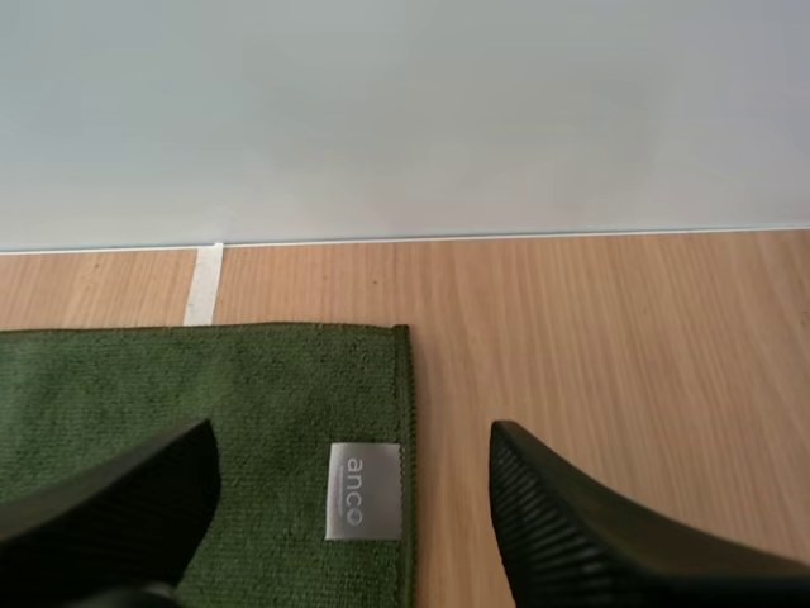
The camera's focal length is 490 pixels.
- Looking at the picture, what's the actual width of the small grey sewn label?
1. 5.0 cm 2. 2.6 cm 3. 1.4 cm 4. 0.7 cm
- 2.
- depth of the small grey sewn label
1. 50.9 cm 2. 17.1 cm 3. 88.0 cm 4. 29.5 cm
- 2.
